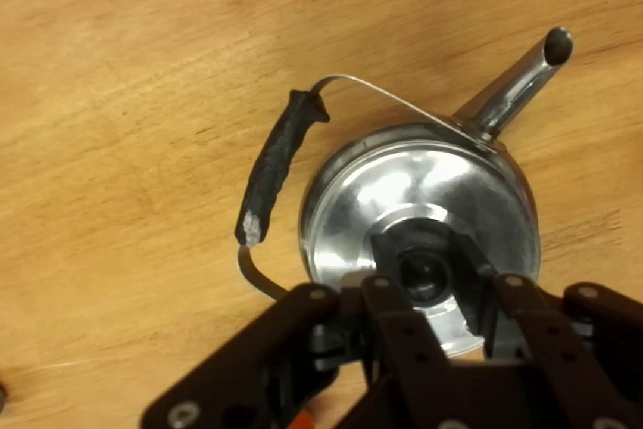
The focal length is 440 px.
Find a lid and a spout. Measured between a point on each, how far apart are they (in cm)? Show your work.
Lid: at (417, 177), depth ≈ 17.3 cm
Spout: at (494, 106), depth ≈ 17.4 cm
Difference across the image ≈ 4.2 cm
Depth difference = 17.4 - 17.3 = 0.1 cm
Total distance = √(difference across the image² + depth difference²) = √(4.2² + 0.1²) = 4.2 cm
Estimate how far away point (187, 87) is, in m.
0.249
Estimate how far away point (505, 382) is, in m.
0.090
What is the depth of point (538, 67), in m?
0.166
